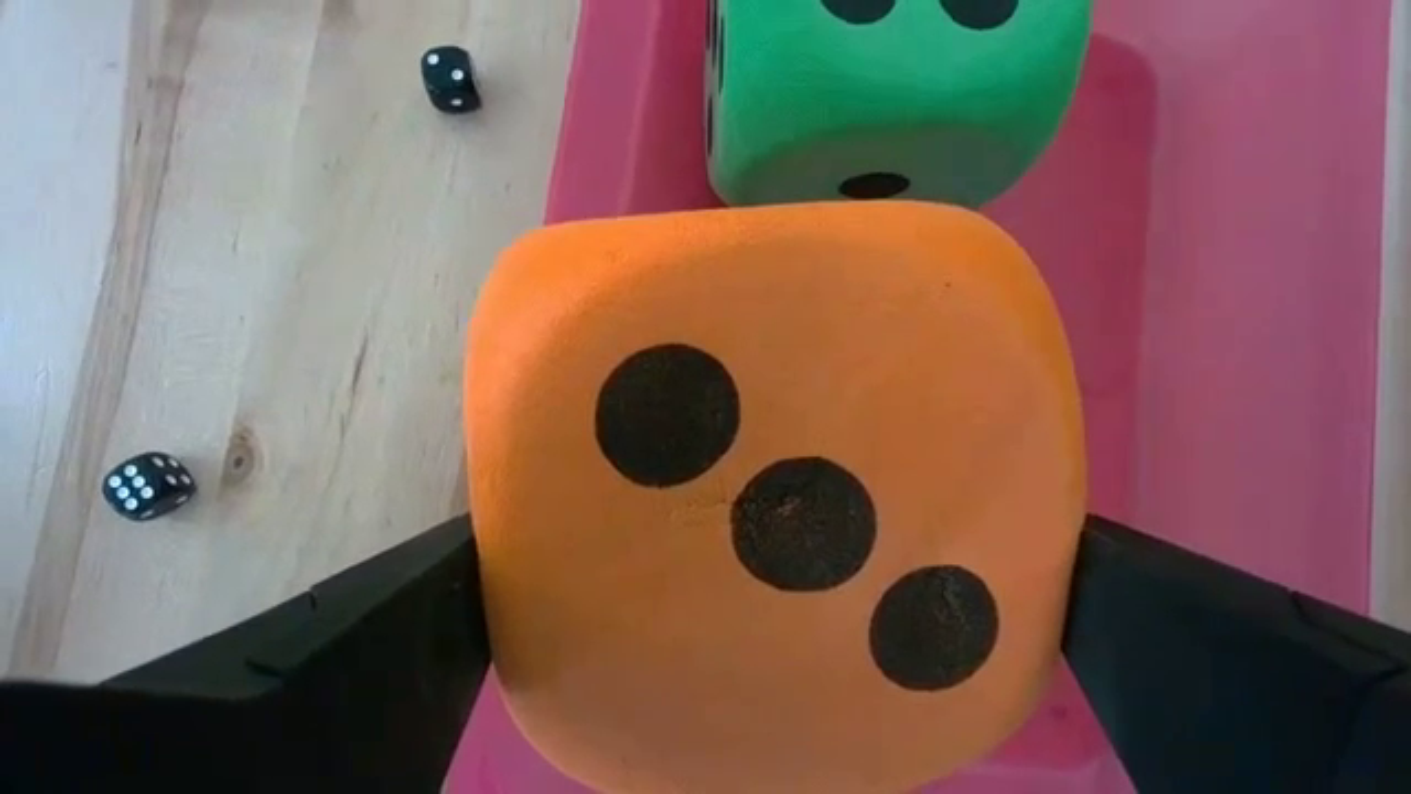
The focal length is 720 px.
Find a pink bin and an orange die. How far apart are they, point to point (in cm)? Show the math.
Pink bin: pixel (1193, 212), depth ≈ 21.4 cm
Orange die: pixel (777, 420), depth ≈ 8.4 cm
Difference across the image ≈ 15.0 cm
Depth difference = 21.4 - 8.4 = 13.0 cm
Total distance = √(difference across the image² + depth difference²) = √(15.0² + 13.0²) = 19.8 cm
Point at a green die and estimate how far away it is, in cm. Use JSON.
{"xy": [885, 98], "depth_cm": 14.5}
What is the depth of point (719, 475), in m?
0.09
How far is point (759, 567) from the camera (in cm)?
8.7
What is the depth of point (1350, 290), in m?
0.17
